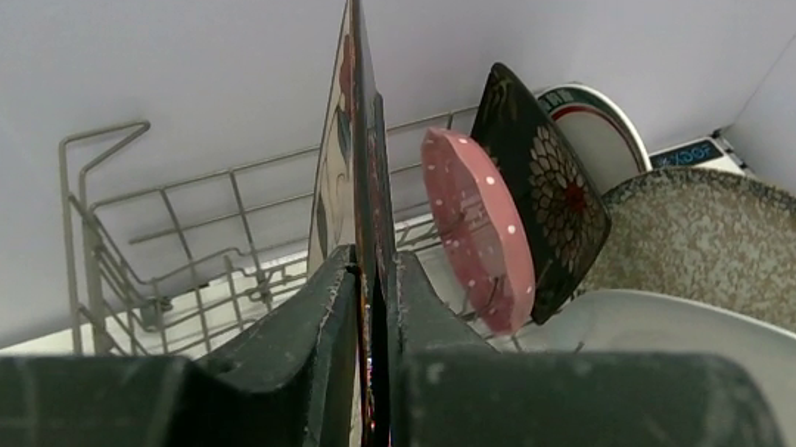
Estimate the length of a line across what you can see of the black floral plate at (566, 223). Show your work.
Physical span: about 20.2 cm
Opposite edges: (502, 63), (577, 287)
Span in pixels = sqrt((577 - 502)^2 + (287 - 63)^2) = 236 px
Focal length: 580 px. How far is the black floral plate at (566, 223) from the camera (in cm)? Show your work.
Distance = focal length * physical span / span in pixels = 580 * 20.2 / 236 = 49.6 cm
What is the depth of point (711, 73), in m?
0.692
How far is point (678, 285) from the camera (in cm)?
45.5
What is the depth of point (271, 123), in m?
0.495
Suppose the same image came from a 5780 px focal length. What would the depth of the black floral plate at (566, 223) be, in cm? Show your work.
Distance = focal length * physical span / span in pixels = 5780 * 20.2 / 236 = 494.7 cm
